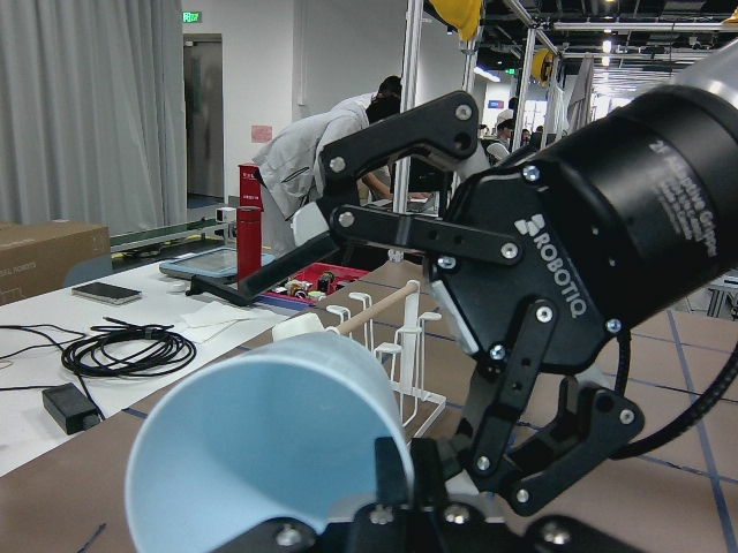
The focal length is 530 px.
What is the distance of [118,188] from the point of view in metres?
3.96

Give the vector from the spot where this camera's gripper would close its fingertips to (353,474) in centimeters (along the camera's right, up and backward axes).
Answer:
(-2.0, -1.7, -4.2)

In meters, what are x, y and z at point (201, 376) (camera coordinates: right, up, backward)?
(-0.055, -0.032, -0.170)

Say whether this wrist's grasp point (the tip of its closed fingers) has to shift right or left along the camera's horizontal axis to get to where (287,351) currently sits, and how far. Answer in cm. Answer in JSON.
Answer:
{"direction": "left", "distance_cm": 3.9}

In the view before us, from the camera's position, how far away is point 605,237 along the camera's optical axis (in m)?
0.17

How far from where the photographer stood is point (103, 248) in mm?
3020

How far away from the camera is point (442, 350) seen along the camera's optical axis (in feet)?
3.13

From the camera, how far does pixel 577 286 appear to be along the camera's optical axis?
0.19m

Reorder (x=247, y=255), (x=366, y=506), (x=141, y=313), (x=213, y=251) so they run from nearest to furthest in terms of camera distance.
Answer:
(x=366, y=506)
(x=141, y=313)
(x=247, y=255)
(x=213, y=251)

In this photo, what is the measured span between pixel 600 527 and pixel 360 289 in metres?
0.78

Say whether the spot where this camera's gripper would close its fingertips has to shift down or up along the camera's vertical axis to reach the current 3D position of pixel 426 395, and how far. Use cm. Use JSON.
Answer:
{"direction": "down", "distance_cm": 11.7}

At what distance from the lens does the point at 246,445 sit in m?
0.20

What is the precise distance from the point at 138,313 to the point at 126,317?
0.103 feet

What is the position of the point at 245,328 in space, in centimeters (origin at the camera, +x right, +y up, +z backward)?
(-28.4, -11.7, -117.4)

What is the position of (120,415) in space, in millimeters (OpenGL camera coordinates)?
(-326, -180, -686)

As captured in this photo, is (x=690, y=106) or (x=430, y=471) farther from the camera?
(x=690, y=106)

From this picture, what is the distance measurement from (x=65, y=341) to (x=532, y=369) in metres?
1.08

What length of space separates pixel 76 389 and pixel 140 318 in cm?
37.2

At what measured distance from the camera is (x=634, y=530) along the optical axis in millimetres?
554

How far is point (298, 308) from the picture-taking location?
1.27 metres

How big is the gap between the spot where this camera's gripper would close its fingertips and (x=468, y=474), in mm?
38

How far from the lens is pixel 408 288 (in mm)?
689

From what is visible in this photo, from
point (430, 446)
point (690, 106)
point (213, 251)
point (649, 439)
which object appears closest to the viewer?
point (430, 446)

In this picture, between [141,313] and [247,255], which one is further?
[247,255]

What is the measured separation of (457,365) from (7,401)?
71.9 centimetres

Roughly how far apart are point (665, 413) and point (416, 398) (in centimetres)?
37.9

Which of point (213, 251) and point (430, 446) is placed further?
point (213, 251)
